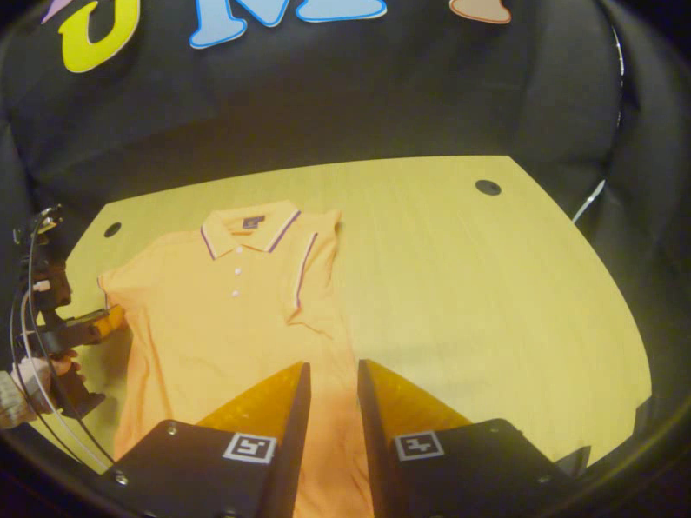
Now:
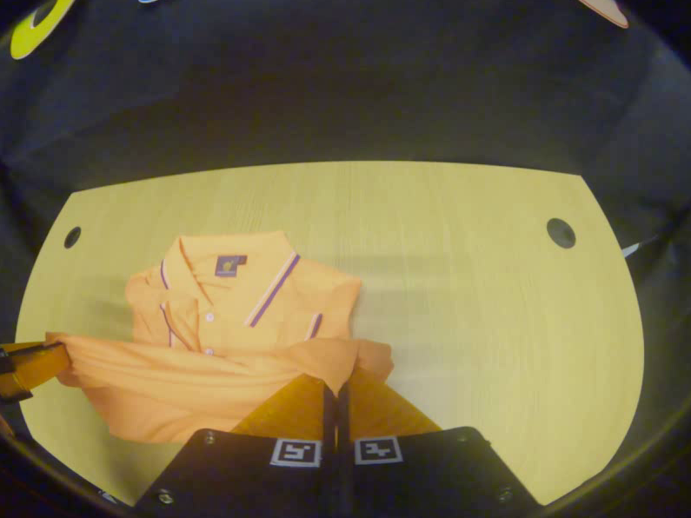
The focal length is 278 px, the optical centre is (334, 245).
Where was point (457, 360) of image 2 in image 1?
[416, 257]
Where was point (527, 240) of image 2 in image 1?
[465, 199]
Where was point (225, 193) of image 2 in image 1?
[244, 188]
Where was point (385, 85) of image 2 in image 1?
[345, 108]
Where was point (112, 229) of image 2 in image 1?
[149, 222]
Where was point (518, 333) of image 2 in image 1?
[461, 241]
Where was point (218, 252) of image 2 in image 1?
[244, 216]
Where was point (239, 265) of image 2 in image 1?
[259, 222]
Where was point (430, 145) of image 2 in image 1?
[382, 146]
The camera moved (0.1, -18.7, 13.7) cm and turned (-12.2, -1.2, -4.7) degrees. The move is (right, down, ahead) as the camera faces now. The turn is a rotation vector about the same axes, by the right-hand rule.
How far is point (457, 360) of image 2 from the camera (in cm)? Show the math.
In image 1: (416, 257)
Lens distortion: too large to triangulate
Estimated depth ~ 24.5 cm
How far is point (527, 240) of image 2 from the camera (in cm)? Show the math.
In image 1: (465, 199)
Lens distortion: too large to triangulate
Estimated depth ~ 31.9 cm
